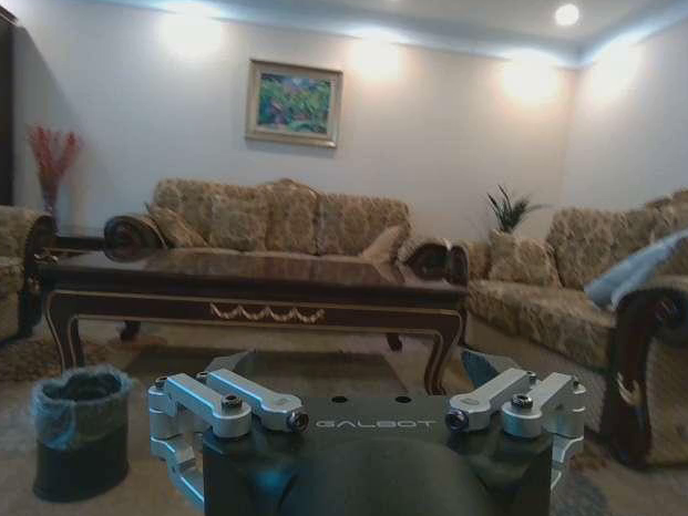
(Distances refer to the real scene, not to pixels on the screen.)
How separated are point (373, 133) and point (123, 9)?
7.372 feet

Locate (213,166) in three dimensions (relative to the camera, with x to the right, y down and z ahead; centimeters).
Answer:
(-110.5, -77.3, 365.4)

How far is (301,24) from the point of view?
363.7 cm

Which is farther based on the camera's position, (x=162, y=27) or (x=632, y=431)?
(x=162, y=27)

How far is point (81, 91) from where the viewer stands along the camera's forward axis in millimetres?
3436

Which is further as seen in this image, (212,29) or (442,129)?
(442,129)

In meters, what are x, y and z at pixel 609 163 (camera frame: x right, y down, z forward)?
(2.195, -0.783, 3.580)

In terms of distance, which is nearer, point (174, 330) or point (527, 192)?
point (174, 330)

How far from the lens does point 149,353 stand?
2.196 metres

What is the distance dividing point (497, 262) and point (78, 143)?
3304 mm

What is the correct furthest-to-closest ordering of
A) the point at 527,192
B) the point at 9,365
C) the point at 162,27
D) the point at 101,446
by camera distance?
the point at 527,192 > the point at 162,27 > the point at 9,365 > the point at 101,446

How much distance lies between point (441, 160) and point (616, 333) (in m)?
2.664

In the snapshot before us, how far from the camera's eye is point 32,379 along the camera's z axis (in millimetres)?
1777

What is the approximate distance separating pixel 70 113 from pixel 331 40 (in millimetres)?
2224

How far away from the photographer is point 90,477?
1108mm

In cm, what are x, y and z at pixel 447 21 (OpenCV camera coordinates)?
(89.1, -204.9, 374.4)

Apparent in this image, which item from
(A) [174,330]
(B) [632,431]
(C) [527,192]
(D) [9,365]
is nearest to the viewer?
(B) [632,431]

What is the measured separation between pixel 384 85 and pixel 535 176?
165.2cm

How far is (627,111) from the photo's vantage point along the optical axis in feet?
11.272

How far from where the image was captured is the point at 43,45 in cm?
336.2

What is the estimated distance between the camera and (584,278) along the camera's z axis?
8.171 feet

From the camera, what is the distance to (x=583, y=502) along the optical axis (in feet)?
4.193

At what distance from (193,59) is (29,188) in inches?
66.67
